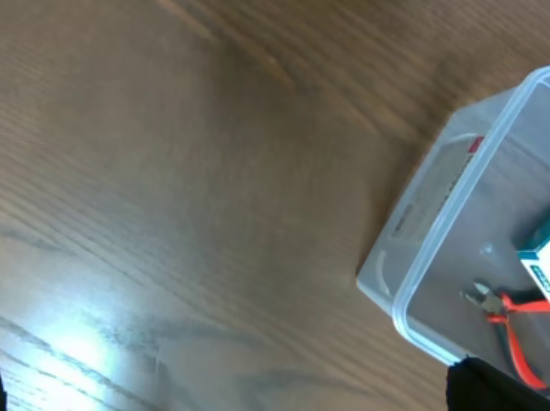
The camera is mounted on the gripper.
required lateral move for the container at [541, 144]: right
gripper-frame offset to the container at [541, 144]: right by 238 millimetres, down by 47 millimetres, forward by 295 millimetres
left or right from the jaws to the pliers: right
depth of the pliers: 387 millimetres
